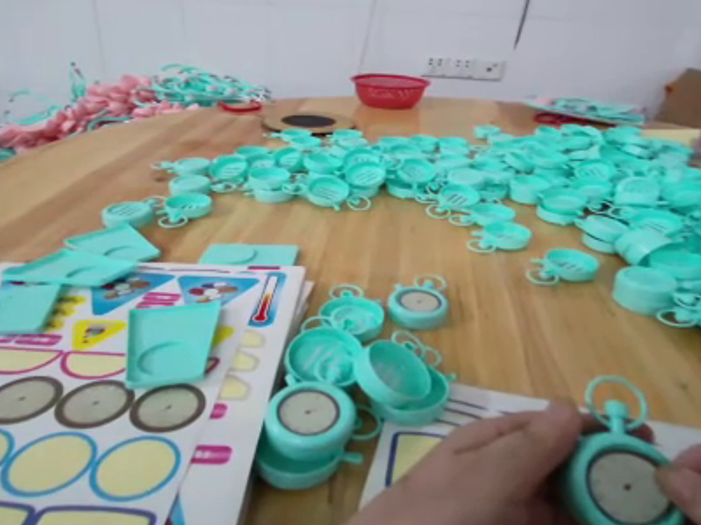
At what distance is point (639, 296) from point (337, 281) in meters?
0.252

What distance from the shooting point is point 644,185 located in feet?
2.009

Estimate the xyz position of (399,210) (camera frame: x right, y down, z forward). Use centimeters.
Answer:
(5.7, -8.1, 62.2)

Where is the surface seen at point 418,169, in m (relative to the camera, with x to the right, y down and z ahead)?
(0.086, -0.157, 0.674)

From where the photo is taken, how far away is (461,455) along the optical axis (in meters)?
0.231

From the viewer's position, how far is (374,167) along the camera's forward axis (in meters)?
0.664

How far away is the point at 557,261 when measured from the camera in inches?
20.35

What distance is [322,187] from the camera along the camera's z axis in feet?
2.089

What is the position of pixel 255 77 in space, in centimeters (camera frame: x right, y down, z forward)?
(-28.5, -72.9, 152.9)

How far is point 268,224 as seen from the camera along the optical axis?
586 mm

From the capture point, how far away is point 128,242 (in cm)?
51.9

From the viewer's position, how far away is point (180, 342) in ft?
1.200

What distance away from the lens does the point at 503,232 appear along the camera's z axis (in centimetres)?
56.3
